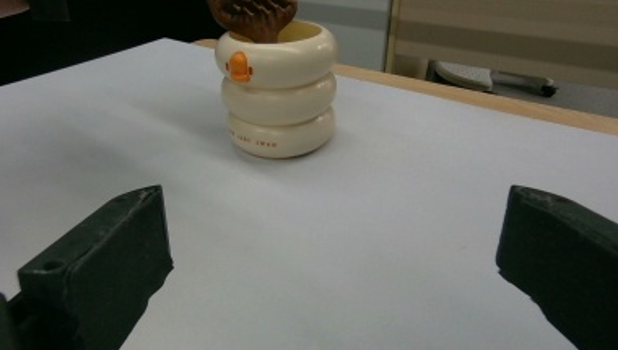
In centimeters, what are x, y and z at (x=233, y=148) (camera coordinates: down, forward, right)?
(-2.5, 33.3, -7.2)

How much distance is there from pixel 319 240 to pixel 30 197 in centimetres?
23.4

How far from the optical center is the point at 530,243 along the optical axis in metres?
0.083

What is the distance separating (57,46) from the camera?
82.7 cm

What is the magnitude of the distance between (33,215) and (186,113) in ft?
0.606

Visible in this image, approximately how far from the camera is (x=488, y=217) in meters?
0.251

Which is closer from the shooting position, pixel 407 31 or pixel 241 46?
pixel 241 46

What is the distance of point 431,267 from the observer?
0.217m

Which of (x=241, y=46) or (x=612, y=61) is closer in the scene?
(x=241, y=46)

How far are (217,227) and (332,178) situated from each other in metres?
0.101

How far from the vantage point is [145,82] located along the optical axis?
0.476 metres

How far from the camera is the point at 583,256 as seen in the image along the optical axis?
7.1 cm

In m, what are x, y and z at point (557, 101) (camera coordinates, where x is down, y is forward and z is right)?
(-0.361, 1.762, 1.221)

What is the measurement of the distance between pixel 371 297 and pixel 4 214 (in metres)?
0.275

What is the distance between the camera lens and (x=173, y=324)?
0.613ft

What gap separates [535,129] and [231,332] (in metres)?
0.337

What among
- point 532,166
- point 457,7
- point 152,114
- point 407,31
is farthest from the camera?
point 407,31

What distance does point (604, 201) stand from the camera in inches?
10.39

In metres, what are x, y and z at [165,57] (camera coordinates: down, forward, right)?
(-0.188, 0.561, -0.232)

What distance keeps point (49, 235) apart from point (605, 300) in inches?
11.62

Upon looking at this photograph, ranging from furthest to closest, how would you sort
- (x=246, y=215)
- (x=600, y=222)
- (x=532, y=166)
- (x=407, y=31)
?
1. (x=407, y=31)
2. (x=532, y=166)
3. (x=246, y=215)
4. (x=600, y=222)

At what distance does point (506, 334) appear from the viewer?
0.182 meters

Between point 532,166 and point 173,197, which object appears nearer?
point 173,197
